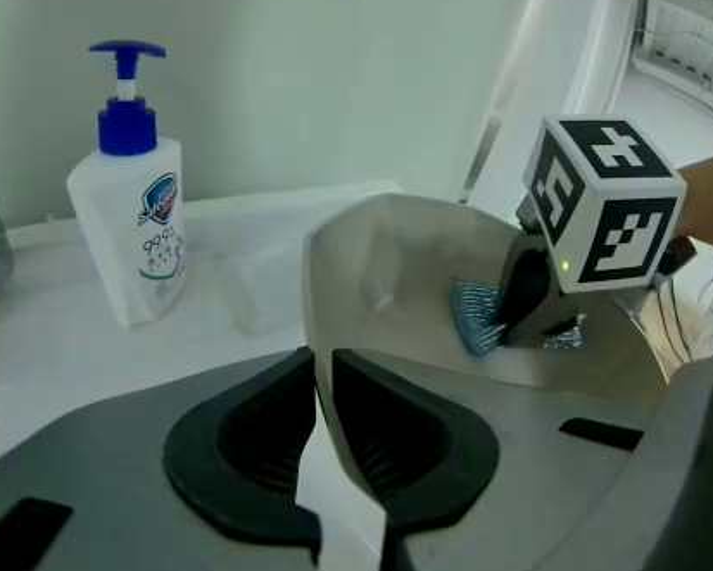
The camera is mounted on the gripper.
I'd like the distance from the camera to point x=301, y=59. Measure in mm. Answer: 255 millimeters
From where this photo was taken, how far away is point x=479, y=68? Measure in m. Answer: 0.461 meters
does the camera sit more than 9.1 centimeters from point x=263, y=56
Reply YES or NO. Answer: YES
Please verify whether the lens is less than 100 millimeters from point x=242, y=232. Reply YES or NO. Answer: NO
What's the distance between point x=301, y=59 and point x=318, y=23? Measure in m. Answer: 0.057 meters
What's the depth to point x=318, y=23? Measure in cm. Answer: 23.0 centimeters
